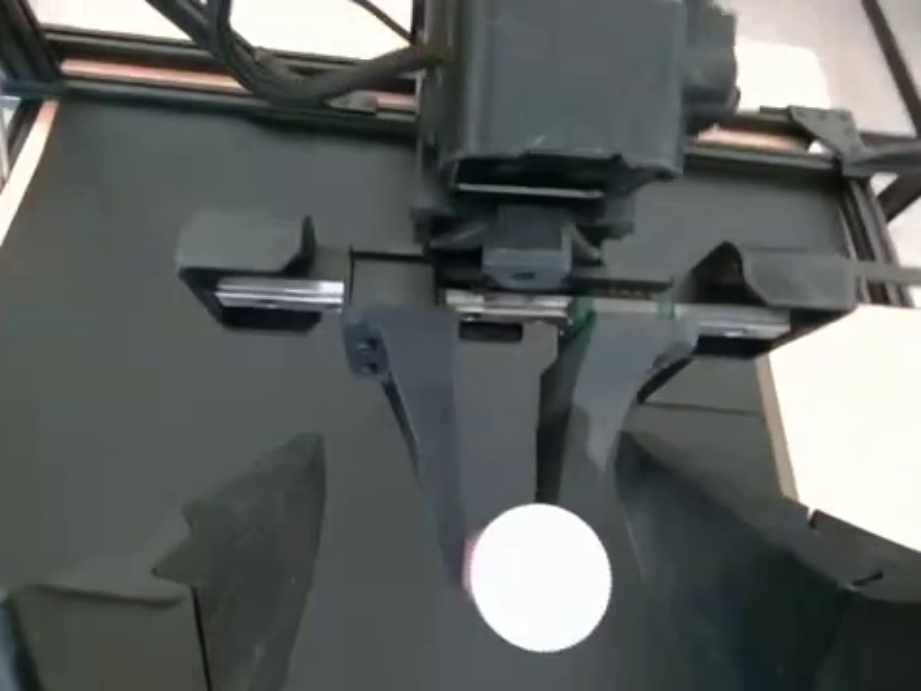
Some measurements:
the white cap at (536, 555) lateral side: Right
